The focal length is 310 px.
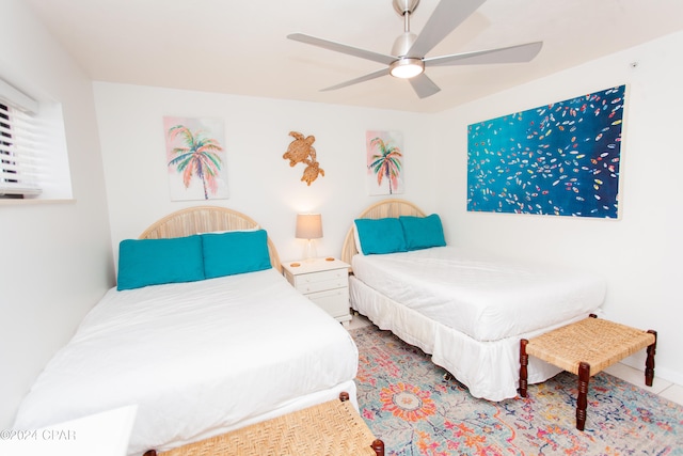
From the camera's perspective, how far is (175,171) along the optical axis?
2.84 m

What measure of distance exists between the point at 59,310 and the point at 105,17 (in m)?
1.58

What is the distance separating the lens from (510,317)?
1.94m

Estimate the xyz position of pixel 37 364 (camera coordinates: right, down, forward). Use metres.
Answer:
(-1.34, 0.60, 1.37)

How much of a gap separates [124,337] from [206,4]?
1746mm

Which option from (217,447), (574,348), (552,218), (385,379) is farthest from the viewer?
(552,218)

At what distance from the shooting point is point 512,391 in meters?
1.94

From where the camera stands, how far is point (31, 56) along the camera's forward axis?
156 centimetres

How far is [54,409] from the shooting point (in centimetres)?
112

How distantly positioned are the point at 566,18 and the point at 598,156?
1.11 m

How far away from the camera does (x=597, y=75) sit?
94.3 inches

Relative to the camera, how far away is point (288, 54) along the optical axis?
7.16ft

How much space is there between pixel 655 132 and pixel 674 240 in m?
0.74

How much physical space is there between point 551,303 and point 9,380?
9.18ft

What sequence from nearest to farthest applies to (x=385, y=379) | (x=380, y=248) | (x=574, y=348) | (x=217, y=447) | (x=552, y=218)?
(x=217, y=447), (x=574, y=348), (x=385, y=379), (x=552, y=218), (x=380, y=248)

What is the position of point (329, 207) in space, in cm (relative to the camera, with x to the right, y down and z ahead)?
(-14, -23, 351)

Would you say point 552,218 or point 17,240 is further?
point 552,218

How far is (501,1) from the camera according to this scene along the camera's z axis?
1.62 metres

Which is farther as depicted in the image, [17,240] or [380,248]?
[380,248]

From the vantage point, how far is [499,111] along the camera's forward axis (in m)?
3.17

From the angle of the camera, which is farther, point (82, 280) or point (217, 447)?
point (82, 280)

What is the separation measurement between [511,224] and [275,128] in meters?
2.59

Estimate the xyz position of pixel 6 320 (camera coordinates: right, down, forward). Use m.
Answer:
(-1.28, 0.35, 1.19)
